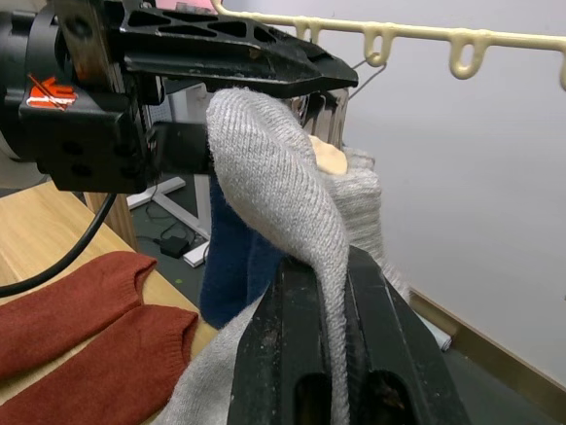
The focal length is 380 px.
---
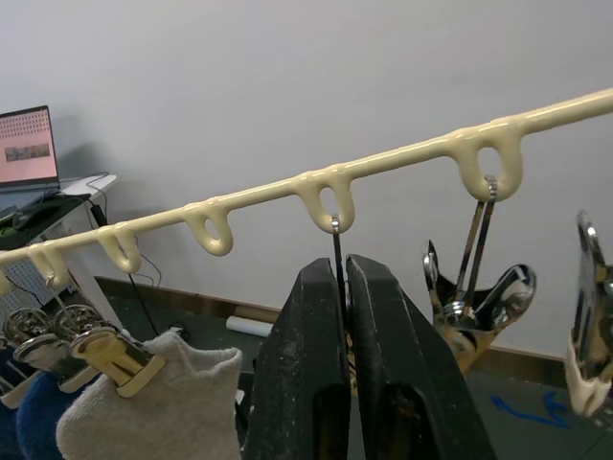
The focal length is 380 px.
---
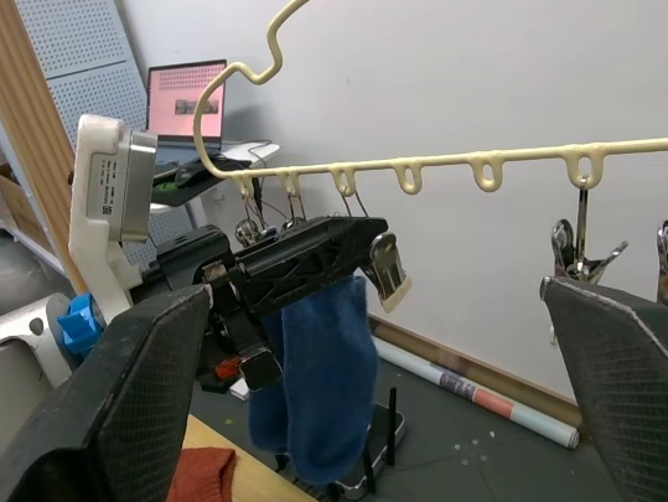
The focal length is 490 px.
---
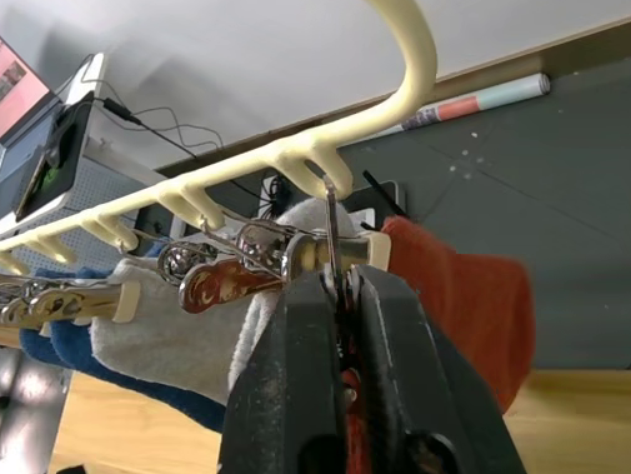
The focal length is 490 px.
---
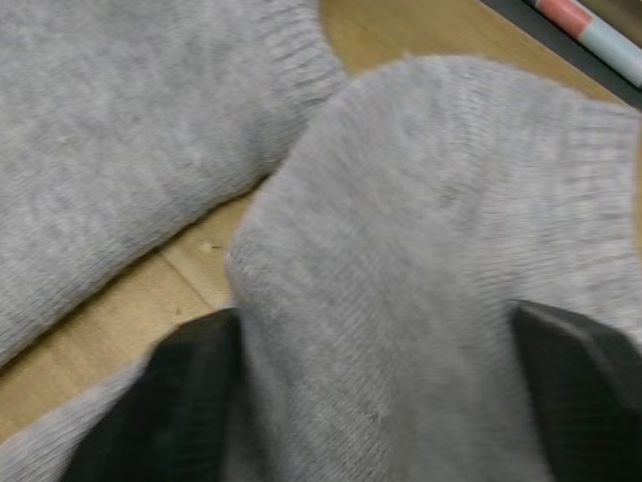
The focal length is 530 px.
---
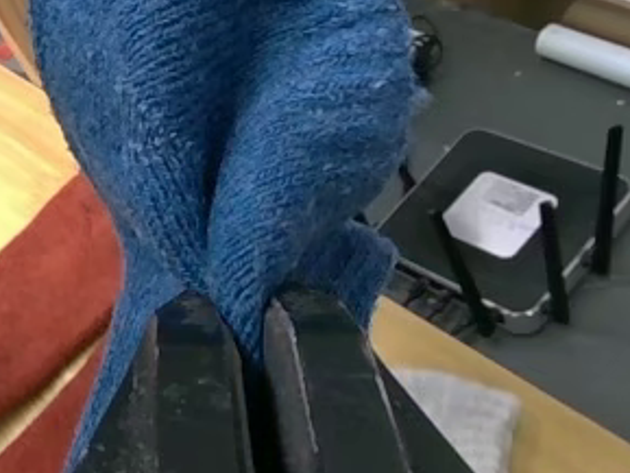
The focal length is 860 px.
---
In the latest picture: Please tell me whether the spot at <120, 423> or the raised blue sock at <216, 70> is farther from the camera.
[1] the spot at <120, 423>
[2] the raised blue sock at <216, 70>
2
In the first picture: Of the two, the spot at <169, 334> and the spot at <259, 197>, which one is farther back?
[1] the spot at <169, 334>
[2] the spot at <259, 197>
1
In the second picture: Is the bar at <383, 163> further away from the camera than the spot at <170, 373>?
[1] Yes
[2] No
2
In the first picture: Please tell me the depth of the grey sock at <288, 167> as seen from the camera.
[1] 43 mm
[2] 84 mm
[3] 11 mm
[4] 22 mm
2
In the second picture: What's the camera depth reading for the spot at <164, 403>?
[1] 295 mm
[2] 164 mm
2
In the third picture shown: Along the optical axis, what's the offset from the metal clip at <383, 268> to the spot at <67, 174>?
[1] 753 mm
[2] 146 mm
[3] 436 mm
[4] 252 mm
4
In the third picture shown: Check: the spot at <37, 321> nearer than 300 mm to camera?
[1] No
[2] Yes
2
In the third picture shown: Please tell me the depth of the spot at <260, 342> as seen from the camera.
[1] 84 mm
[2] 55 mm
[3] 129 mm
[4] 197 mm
4
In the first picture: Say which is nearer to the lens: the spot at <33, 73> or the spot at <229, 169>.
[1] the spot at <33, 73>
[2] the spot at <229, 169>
2
